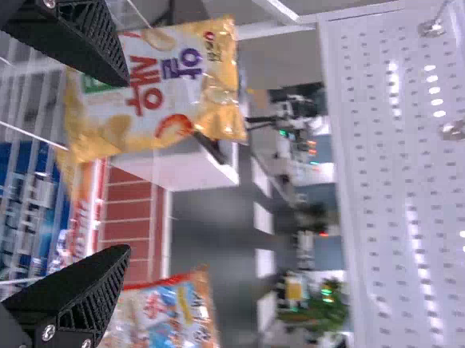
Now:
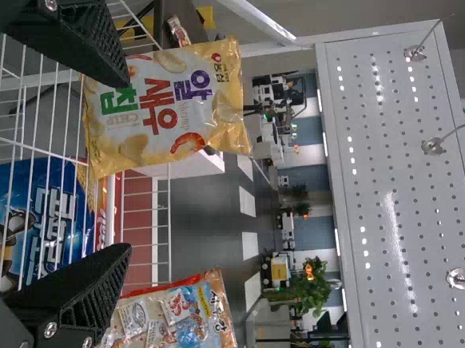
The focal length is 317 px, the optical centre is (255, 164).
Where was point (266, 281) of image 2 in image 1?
[281, 301]
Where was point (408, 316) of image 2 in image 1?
[426, 332]
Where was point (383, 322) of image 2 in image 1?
[395, 338]
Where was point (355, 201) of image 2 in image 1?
[361, 193]
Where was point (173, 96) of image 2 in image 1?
[160, 74]
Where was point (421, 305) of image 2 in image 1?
[442, 319]
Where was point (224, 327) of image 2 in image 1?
[206, 336]
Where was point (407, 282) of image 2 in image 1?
[424, 290]
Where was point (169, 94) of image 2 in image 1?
[156, 73]
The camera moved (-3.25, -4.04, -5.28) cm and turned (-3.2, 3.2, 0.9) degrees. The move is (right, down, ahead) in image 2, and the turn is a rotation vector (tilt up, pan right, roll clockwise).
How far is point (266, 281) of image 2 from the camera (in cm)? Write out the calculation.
Same point in image 1: (281, 301)
Lens distortion: small
Without the rotation = (281, 301) rotated by (3.2, -3.2, -0.9) degrees = (265, 280)
Shift in x = 265 - 266 = -1 px, too small to triangulate
Depth by eye ≈ 675.1 cm
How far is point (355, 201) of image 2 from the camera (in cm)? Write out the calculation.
Same point in image 1: (361, 193)
Lens distortion: small
Without the rotation = (361, 193) rotated by (3.2, -3.2, -0.9) degrees = (342, 173)
Shift in y = 173 - 201 = -28 px
Pixels from centre = 173 - 164 = 9 px
Depth = (focal length · move down - pixels from centre · move ahead) / shift = (317 · (-4.04) - 9 · (-5.28)) / (-28) = (-1280.68 - (-47.52)) / (-28) = -1233.16 / (-28) = 44.0 cm
